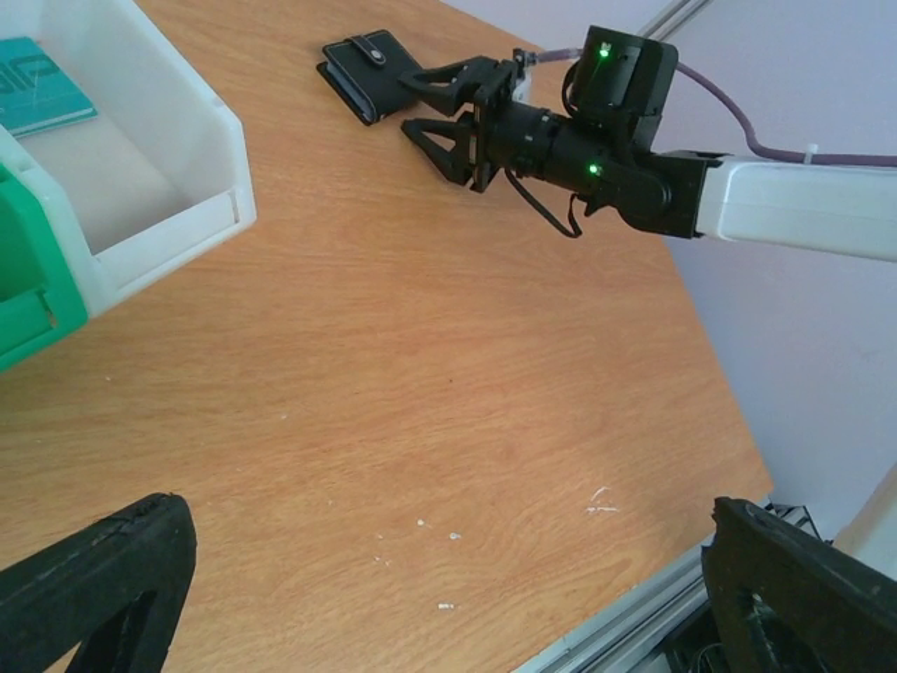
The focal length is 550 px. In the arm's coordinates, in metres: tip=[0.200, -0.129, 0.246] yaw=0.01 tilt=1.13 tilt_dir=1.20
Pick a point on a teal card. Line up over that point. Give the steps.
Teal card: pixel (38, 97)
Spot straight below the gripper: (140, 605)
Error right in the picture ≈ -0.130 m
Error up in the picture ≈ 0.258 m
Picture right, in the arm's axes = (cos(yaw), sin(yaw)) = (cos(0.01), sin(0.01)) = (1.000, 0.010)
Picture up, in the arm's axes = (-sin(yaw), cos(yaw)) = (-0.010, 1.000)
Move = error right × picture right + error up × picture up = -0.130 × (1.000, 0.010) + 0.258 × (-0.010, 1.000) = (-0.133, 0.257) m
New position = tip + move = (0.200, -0.129) + (-0.133, 0.257) = (0.067, 0.128) m
Distance to move = √((-0.133)² + 0.257²) = 0.289 m
Lined up before moving (within 0.02 m)? 0.289 ≥ 0.02, so no
